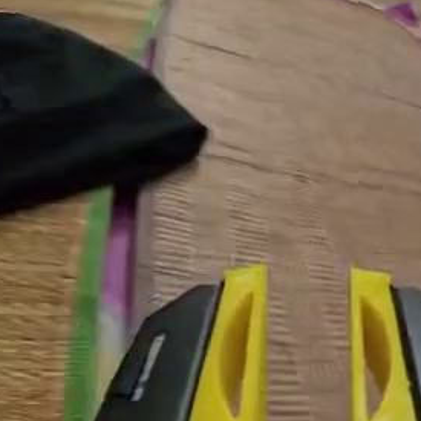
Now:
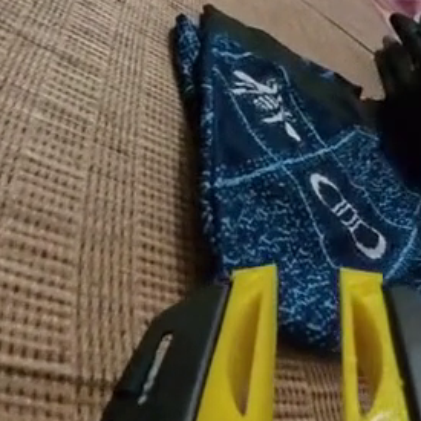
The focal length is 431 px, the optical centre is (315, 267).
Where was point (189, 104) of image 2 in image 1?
hidden
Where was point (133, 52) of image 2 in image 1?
[292, 248]
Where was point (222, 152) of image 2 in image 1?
hidden
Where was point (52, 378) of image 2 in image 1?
out of view
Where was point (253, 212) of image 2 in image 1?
out of view
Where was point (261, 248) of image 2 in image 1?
out of view
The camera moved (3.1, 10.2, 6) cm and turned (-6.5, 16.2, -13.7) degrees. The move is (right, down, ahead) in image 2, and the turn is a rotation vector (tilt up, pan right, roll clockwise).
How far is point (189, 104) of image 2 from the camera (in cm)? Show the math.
In image 1: hidden, so can't triangulate
Estimated depth ≈ 33.5 cm
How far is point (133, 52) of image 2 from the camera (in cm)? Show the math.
In image 1: (292, 248)
Lens distortion: too large to triangulate
Estimated depth ≈ 31.6 cm
